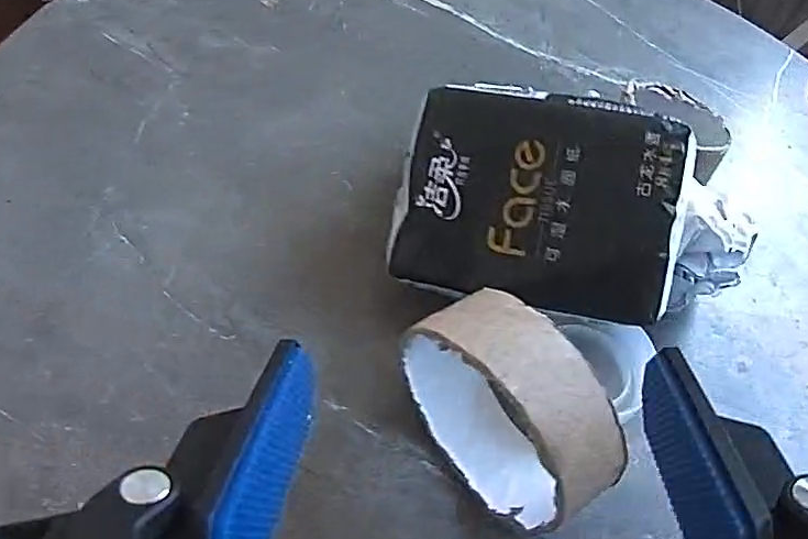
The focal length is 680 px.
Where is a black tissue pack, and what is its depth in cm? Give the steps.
Position in the image: (544, 197)
Edge pixels: (403, 175), (683, 223)
Apparent span = sqrt((683 - 403)**2 + (223 - 175)**2) = 284 px
Real span ~ 7.4 cm
Depth = focal length * real span / apparent span = 680 * 7.4 / 284 = 17.7 cm
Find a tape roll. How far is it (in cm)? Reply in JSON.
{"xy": [513, 406], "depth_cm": 13.0}
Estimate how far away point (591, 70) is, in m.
0.31
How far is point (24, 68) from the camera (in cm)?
21.2
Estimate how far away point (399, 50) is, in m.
0.28
